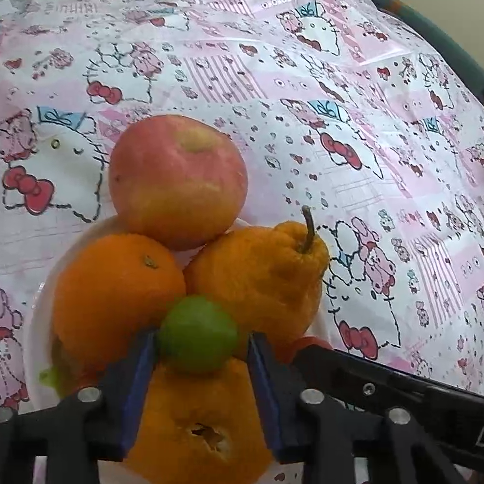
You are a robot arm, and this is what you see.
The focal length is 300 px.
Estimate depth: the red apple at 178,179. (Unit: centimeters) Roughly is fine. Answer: 14 cm.
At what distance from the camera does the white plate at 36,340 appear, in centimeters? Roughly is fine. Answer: 15 cm.
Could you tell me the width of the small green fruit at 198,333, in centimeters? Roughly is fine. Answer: 3 cm.
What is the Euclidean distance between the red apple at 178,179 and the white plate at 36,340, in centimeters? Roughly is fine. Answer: 12 cm.
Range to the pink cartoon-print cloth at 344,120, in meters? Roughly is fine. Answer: 0.35 m.
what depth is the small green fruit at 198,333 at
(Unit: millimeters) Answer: 113 mm.
